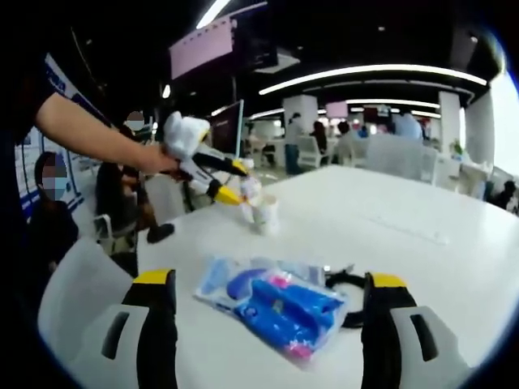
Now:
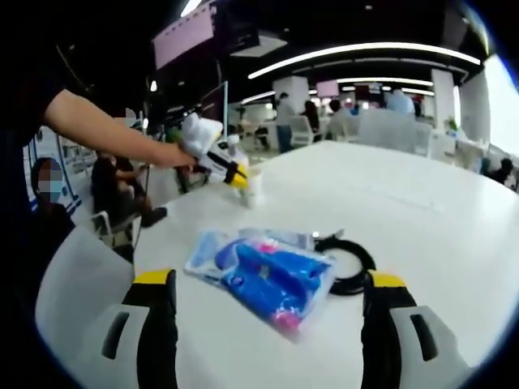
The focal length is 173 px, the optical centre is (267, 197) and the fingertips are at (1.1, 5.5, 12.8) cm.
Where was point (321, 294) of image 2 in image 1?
[334, 329]
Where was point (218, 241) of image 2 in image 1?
[229, 269]
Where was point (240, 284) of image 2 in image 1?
[253, 315]
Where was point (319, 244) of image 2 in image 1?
[329, 278]
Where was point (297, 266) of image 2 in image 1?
[310, 301]
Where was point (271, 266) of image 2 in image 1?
[285, 301]
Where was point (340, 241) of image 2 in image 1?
[350, 276]
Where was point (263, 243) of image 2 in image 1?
[277, 276]
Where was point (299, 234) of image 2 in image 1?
[311, 267]
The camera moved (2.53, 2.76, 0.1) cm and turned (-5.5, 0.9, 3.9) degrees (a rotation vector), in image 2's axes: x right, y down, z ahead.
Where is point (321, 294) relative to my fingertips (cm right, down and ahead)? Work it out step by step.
Same point in image 1: (334, 329)
Lens distortion: too large to triangulate
Depth ≈ 15.7 cm
Right of the camera ≈ 5.9 cm
Down from the camera ≈ 10.4 cm
From the fingertips = (right, down, depth) - fingertips = (5.9, 10.4, 15.7) - (1.1, 5.5, 12.8) = (4.8, 4.9, 2.9) cm
Between the fingers? no
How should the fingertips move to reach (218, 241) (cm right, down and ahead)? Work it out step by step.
Same point in image 1: (229, 269)
Lens distortion: small
With the camera's turn undone = (229, 269) rotated by (5.5, -0.9, -3.9) degrees = (232, 253)
Shift in x = 232 - 218 = 14 px
Pixels from centre = 232 - 267 = -35 px
Depth = (focal length * move right - pixels from centre * move ahead) / shift = (173 * 2.53 - (-35) * 0.1) / 14 = (437.69 - (-3.5)) / 14 = 441.19 / 14 = 31.5 cm
Right of the camera ≈ -9.4 cm
Down from the camera ≈ 8.6 cm
From the fingertips = (right, down, depth) - fingertips = (-9.4, 8.6, 31.5) - (1.1, 5.5, 12.8) = (-10.5, 3.1, 18.7) cm
Between the fingers? no
